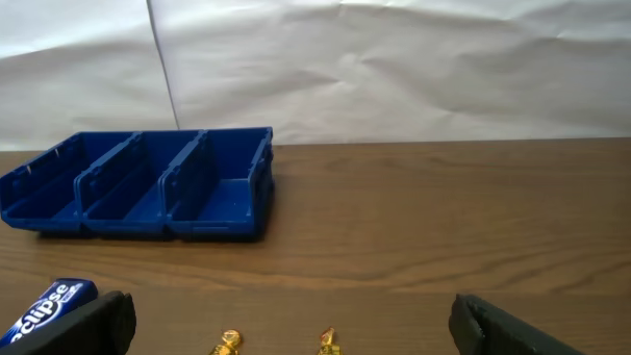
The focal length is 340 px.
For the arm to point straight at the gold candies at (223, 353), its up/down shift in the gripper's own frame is 156 millimeters down.
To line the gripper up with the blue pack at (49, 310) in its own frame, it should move 209 millimeters left and 149 millimeters down.
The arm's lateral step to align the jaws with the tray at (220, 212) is 102 millimeters left.
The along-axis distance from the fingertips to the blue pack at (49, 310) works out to 124 millimeters.
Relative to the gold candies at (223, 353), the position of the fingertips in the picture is higher.
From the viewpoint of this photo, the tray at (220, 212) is 432 millimeters away.
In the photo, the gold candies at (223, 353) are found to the left of the gripper.
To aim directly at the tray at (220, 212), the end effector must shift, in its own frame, down.
